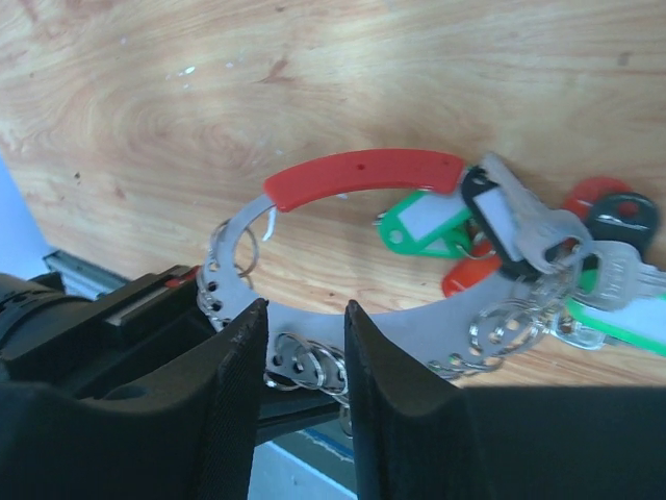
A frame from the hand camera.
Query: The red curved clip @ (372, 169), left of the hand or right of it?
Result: right
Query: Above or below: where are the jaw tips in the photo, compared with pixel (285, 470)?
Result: above
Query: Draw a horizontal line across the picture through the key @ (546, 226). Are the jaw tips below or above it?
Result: below
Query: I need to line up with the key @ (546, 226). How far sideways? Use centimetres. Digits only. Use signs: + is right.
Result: 7.9
